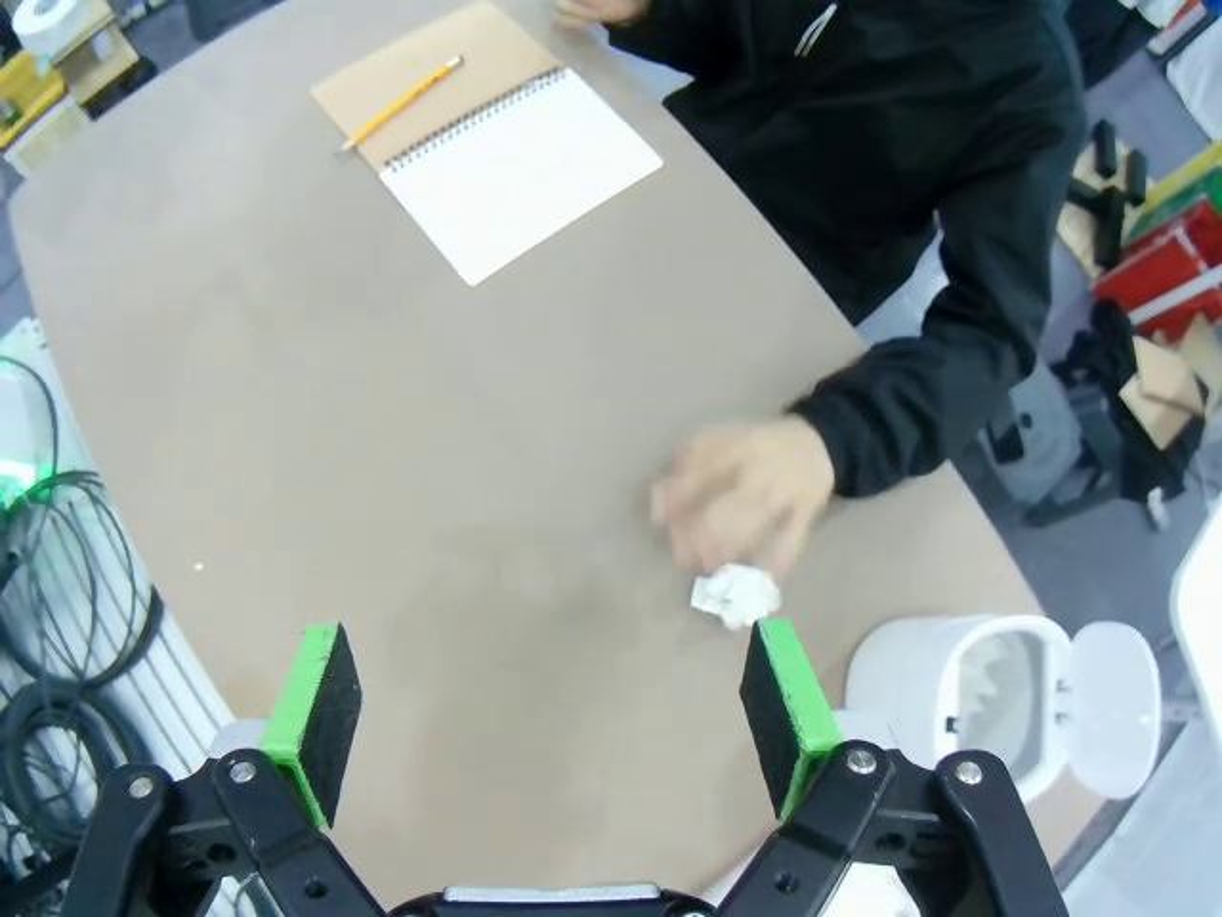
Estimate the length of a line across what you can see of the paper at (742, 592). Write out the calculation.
Real span ≈ 5.7 cm
Edges: (703, 611), (772, 579)
Apparent span = √((772 - 703)² + (611 - 579)²) = 76 px
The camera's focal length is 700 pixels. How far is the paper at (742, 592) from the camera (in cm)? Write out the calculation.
Distance from the camera = focal length × real span / apparent span = 700 × 5.7 / 76 = 52.5 cm
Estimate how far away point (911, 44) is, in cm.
45.5
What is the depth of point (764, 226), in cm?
58.3
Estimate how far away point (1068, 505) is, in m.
1.445
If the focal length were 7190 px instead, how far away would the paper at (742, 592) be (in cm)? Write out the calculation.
Distance from the camera = focal length × real span / apparent span = 7190 × 5.7 / 76 = 539.2 cm
